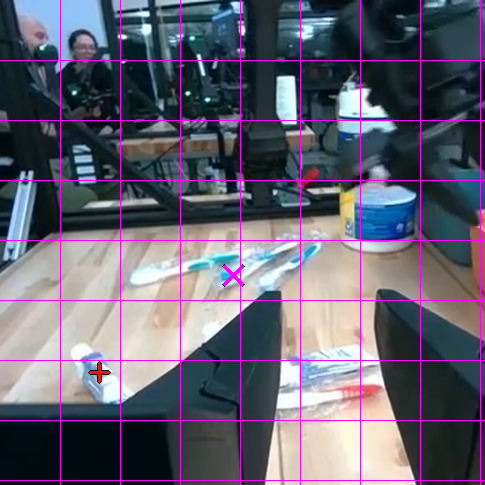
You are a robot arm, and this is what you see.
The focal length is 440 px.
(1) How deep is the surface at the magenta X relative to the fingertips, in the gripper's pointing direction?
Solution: 402 millimeters
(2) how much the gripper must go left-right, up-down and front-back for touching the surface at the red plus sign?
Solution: 168 millimeters to the left, then 160 millimeters down, then 191 millimeters forward
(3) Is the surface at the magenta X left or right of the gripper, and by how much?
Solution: 91 millimeters to the left
